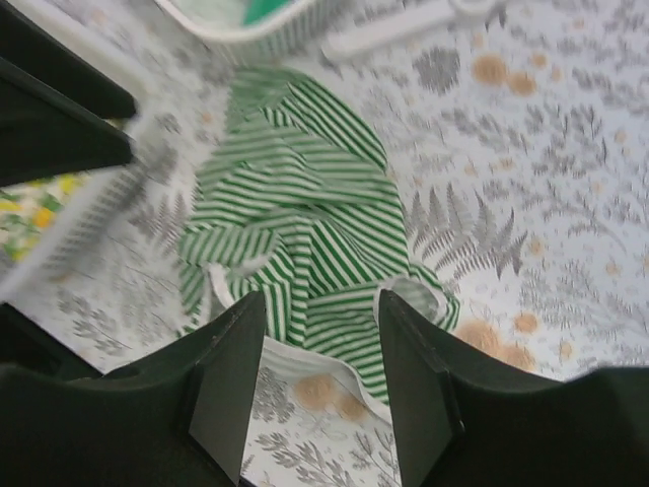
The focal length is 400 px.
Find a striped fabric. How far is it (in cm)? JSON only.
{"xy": [298, 200], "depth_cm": 38.5}
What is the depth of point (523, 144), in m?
0.443
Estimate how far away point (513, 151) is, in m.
0.443
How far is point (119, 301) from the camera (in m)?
0.439
